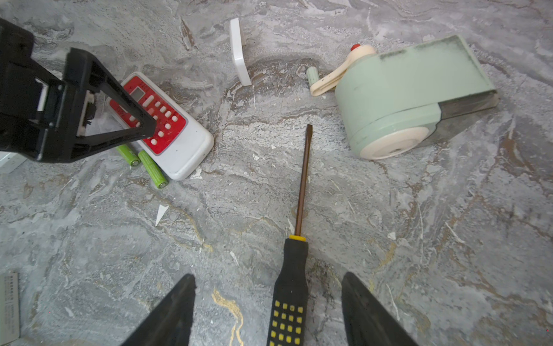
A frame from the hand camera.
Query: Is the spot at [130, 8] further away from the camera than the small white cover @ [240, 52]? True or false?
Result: true
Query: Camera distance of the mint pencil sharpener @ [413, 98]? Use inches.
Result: 5.6 inches.
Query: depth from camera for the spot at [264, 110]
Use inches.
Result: Roughly 8.5 inches from the viewpoint.
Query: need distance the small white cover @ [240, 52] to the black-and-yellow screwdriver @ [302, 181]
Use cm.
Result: Roughly 12.6 centimeters.
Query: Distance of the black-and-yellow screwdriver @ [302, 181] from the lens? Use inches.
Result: Depth: 7.4 inches.
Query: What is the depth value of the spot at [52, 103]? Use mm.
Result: Maybe 119 millimeters.
